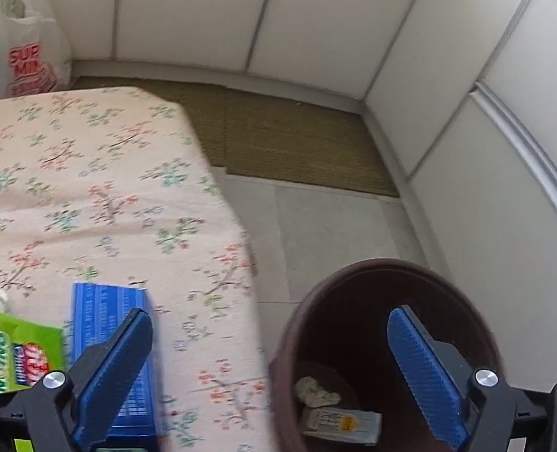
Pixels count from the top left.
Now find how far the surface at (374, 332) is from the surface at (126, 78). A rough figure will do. Approximately 0.95 metres.
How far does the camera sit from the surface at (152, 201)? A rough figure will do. About 0.31 metres from the camera.
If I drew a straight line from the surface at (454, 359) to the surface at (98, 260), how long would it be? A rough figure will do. ~0.28 metres
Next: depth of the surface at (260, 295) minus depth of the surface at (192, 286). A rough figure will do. The gap is 0.31 metres.
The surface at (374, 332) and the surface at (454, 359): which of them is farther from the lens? That would be the surface at (374, 332).
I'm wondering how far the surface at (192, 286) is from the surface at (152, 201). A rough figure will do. 0.10 metres or so.
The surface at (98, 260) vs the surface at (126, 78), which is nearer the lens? The surface at (98, 260).
